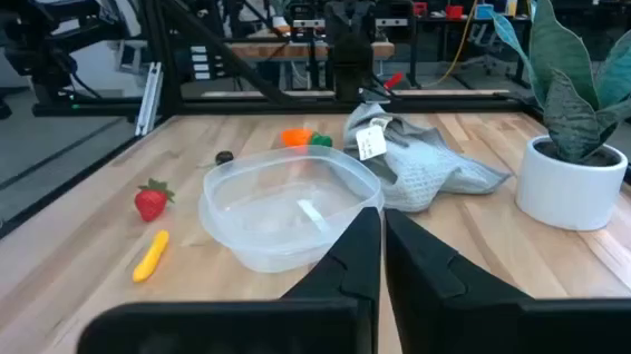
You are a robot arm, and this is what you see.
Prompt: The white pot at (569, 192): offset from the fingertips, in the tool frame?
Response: right by 0.209 m, then down by 0.105 m, then forward by 0.240 m

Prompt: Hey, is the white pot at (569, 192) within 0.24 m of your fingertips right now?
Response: no

